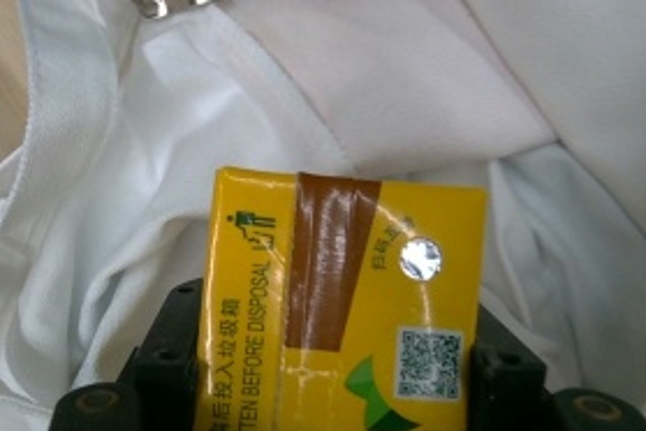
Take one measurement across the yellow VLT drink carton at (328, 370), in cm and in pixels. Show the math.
Actual size ≈ 4.0 cm
Edge pixels: (200, 360), (465, 382)
Size in pixels = sqrt((465 - 200)^2 + (382 - 360)^2) = 266 px
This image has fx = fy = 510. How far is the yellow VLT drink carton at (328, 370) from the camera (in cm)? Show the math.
Depth = focal length * actual size / size in pixels = 510 * 4.0 / 266 = 7.7 cm
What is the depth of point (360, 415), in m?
0.08
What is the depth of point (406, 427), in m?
0.07
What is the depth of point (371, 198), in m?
0.08
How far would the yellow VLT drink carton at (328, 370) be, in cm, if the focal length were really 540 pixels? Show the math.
Depth = focal length * actual size / size in pixels = 540 * 4.0 / 266 = 8.1 cm
